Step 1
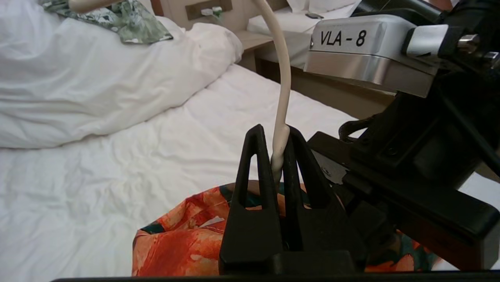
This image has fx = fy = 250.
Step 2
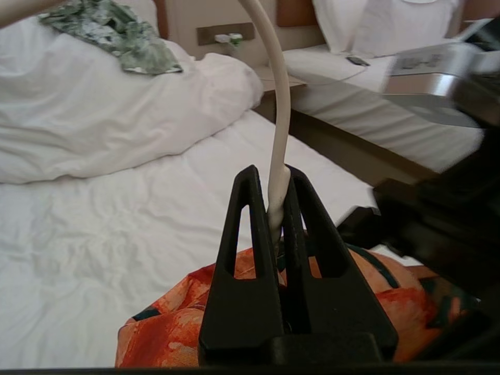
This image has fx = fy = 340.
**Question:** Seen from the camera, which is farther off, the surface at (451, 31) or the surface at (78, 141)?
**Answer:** surface at (451, 31)

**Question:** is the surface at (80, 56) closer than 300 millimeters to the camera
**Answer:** No.

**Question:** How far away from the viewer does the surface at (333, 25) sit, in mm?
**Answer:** 1853

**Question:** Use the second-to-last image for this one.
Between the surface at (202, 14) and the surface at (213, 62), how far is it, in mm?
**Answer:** 963

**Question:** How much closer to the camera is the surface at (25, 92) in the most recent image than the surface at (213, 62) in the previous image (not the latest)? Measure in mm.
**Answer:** 189

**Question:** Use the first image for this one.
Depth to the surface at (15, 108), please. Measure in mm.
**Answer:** 720

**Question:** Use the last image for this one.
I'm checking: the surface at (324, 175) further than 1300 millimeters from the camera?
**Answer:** No.

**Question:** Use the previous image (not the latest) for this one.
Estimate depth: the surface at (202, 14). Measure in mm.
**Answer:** 1700

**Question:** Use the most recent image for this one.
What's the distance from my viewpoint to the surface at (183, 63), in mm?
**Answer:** 965

